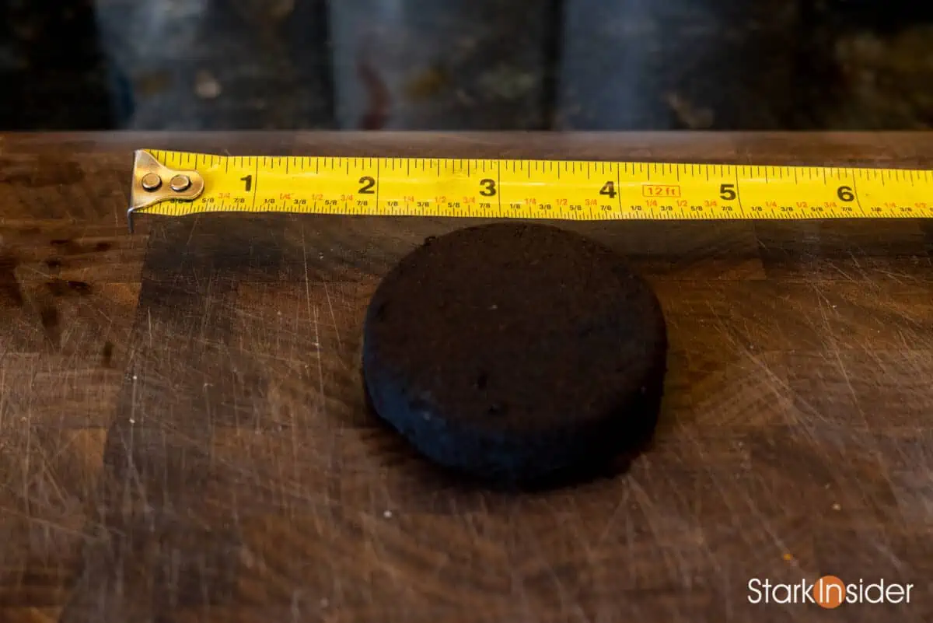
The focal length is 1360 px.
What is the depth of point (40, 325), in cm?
28.4
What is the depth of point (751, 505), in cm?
25.9
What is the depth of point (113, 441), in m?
0.266
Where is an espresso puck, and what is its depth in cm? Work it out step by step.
Pixel: (516, 354)
Opposite edges: (365, 334), (664, 370)
Apparent span = sqrt((664 - 365)^2 + (370 - 334)^2) = 301 px
Real span: about 5.8 cm
Depth = focal length * real span / apparent span = 1360 * 5.8 / 301 = 26.2 cm
